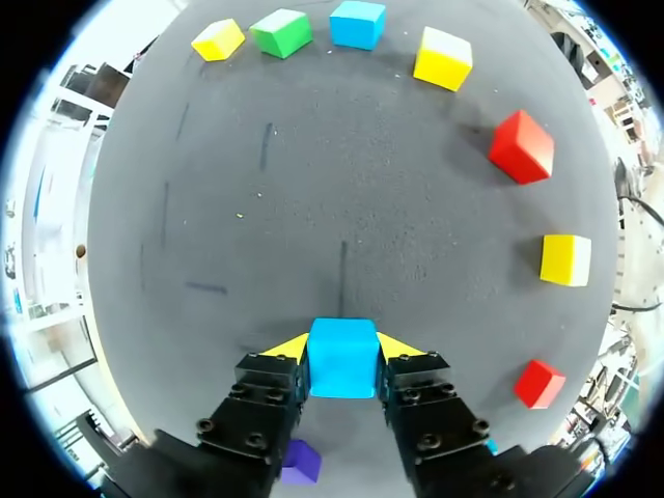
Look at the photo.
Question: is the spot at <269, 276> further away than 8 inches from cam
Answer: no

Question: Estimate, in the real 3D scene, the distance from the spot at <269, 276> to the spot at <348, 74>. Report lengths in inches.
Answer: around 5.3 inches

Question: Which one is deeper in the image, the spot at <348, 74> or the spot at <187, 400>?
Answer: the spot at <187, 400>

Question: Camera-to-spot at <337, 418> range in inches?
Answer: around 4.6 inches

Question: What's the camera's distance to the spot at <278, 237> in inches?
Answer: around 4.5 inches

